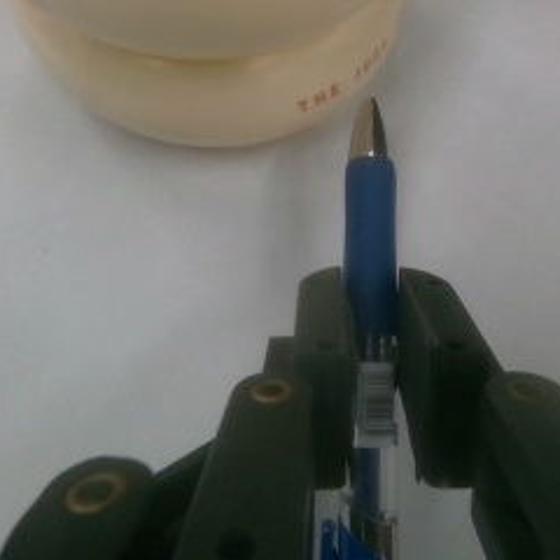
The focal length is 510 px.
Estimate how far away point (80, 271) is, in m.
0.13
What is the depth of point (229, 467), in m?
0.06
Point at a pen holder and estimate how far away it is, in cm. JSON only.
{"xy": [225, 80], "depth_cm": 11.3}
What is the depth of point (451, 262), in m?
0.14
